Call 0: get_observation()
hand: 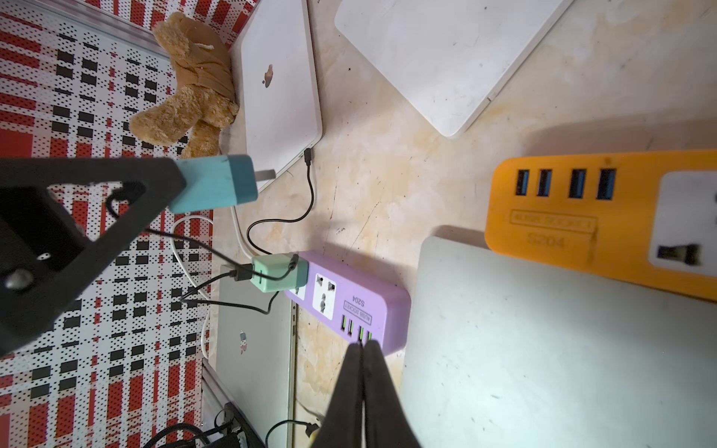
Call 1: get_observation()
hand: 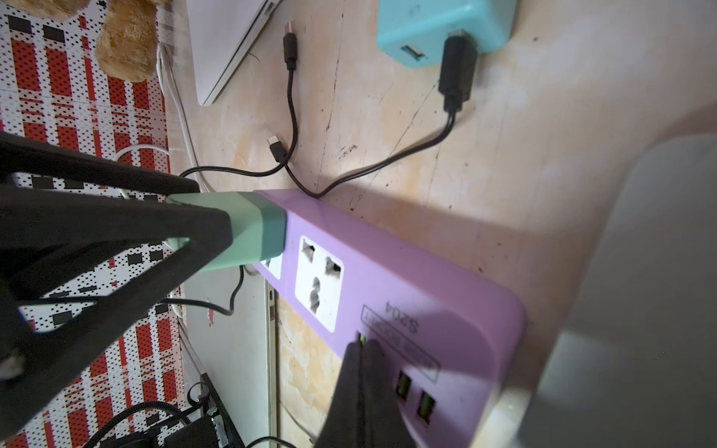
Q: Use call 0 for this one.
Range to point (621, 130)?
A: 12.7 centimetres
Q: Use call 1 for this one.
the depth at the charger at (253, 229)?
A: 12.4 centimetres
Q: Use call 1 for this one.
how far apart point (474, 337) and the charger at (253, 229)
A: 10.4 centimetres
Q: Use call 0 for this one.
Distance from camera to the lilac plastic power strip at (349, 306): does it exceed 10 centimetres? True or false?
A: true
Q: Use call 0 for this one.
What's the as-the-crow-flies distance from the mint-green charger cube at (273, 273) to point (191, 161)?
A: 12.9 centimetres
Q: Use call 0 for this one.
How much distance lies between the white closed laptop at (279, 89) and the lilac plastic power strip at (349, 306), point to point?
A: 31.5 centimetres
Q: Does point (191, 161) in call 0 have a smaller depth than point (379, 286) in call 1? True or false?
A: false
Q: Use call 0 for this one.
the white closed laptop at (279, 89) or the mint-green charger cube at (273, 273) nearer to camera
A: the mint-green charger cube
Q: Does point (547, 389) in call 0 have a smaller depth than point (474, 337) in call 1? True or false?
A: false
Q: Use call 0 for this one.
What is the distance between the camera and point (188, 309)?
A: 64.3 centimetres
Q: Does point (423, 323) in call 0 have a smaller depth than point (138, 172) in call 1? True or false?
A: false
